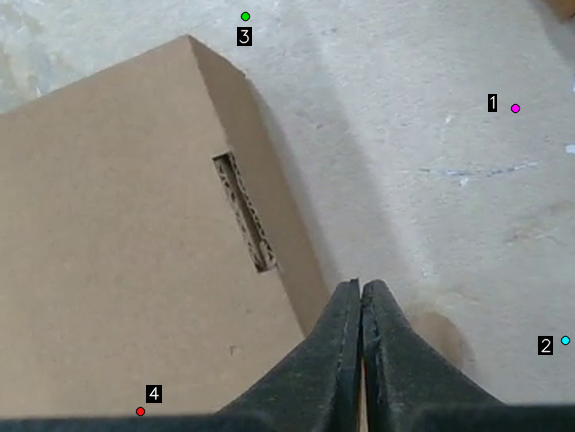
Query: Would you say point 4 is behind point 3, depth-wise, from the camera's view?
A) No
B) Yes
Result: A
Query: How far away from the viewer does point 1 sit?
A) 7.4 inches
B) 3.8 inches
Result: A
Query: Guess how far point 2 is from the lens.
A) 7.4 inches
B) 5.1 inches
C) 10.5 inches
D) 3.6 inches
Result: A
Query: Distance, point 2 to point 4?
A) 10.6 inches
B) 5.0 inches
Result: B
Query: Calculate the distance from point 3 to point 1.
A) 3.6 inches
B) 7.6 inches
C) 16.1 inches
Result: A
